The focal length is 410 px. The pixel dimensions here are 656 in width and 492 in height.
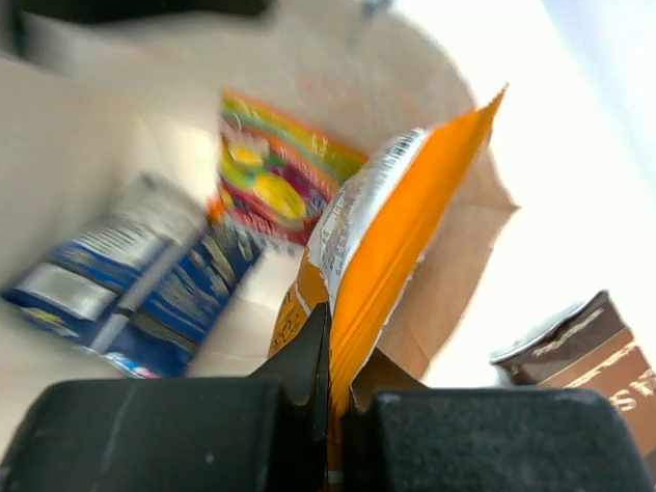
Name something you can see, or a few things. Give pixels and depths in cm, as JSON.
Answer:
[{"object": "large orange bag", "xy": [412, 215], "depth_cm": 9.5}, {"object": "red-yellow packet", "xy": [272, 174], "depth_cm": 35.3}]

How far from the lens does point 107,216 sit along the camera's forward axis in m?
0.357

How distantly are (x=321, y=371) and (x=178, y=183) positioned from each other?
383mm

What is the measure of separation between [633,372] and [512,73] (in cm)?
37.9

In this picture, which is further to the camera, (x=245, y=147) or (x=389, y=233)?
(x=245, y=147)

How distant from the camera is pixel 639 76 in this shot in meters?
0.481

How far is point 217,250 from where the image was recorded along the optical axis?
1.282 ft

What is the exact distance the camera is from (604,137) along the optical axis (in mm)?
527

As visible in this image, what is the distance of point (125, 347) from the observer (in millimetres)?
290

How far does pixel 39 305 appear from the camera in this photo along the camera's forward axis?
0.942ft

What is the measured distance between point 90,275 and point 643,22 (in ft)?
2.058

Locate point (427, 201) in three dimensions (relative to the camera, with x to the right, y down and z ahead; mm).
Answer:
(23, -10, 96)

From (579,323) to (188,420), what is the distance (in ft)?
1.618

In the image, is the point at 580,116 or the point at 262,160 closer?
the point at 262,160

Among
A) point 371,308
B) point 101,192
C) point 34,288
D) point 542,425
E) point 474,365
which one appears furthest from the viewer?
point 474,365

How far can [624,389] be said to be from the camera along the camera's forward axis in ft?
1.277

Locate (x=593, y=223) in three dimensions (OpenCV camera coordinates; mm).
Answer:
(332, -28, 500)

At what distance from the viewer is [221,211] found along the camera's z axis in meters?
0.397
